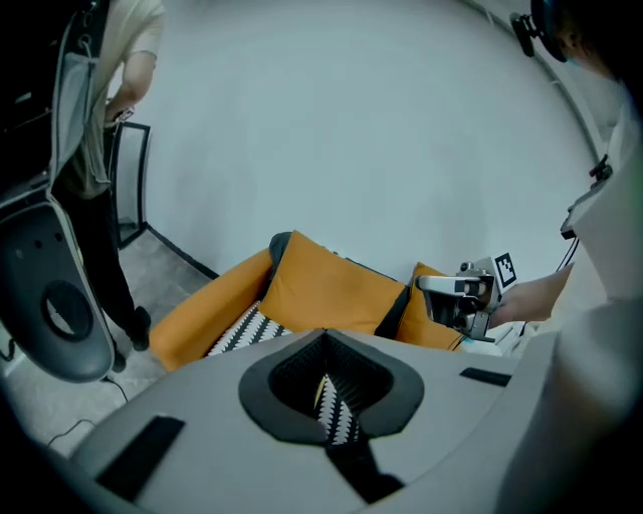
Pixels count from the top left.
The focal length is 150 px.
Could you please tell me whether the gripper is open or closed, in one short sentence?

I can't tell for certain from this view whether the gripper is open or closed.

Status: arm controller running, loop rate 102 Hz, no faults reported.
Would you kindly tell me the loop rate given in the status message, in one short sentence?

The reported loop rate is 102 Hz.

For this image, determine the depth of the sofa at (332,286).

around 55.4 cm

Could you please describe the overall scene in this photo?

The view looks past a large pale, curved surface with a dark opening toward an orange piece of furniture with cushions against a plain, light wall. A person in dark trousers stands on the left beside some equipment, and another person on the right has an arm extended with a mechanical device at the hand.

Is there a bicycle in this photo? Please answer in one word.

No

